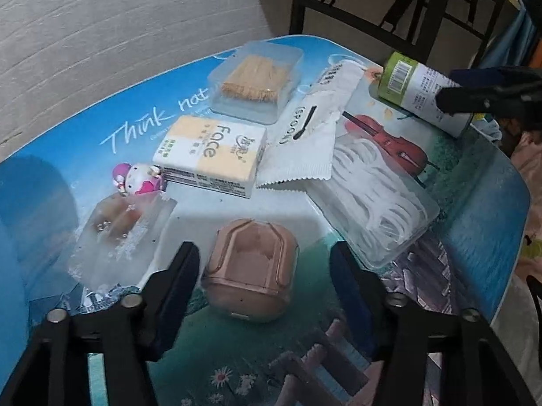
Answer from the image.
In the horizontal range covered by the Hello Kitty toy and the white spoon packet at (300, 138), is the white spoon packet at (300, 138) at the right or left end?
right
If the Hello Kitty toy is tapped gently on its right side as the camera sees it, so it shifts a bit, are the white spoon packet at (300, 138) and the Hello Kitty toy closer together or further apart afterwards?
further apart
